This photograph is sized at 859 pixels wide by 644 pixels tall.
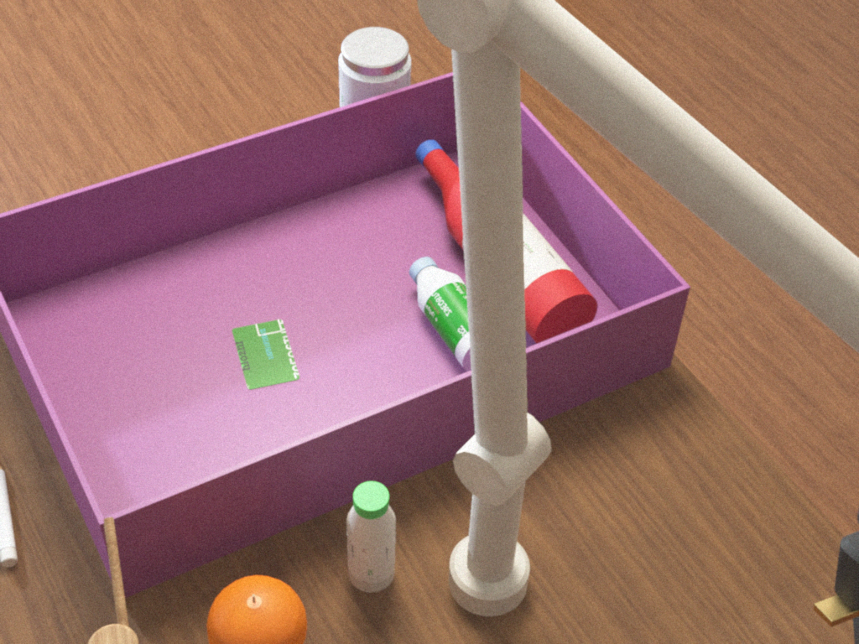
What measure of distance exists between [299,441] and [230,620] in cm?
16.5

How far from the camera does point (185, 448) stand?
4.334 ft

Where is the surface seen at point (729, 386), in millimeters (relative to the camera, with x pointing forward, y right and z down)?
(2400, 530, 115)

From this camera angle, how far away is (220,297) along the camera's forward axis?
1457mm

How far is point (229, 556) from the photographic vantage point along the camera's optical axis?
124.4cm

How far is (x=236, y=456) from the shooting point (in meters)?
1.316

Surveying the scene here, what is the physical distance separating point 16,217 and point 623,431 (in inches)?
25.51

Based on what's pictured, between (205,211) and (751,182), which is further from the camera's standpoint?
(205,211)

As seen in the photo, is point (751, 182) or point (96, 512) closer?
point (751, 182)

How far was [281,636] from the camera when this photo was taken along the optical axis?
1119 mm

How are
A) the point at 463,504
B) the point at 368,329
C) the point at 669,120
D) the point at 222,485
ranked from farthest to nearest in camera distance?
1. the point at 368,329
2. the point at 463,504
3. the point at 222,485
4. the point at 669,120

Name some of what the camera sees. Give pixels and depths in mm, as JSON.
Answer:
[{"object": "card", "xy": [265, 354], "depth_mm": 1404}]

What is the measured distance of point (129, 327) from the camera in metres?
1.424

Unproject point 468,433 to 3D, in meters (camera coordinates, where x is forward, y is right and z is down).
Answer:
(1.307, 0.038, 0.107)

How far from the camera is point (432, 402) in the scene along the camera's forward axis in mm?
1241

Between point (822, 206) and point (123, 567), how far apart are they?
192.4 centimetres

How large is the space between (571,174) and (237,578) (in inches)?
21.85

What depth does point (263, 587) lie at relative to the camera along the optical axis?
3.729 ft
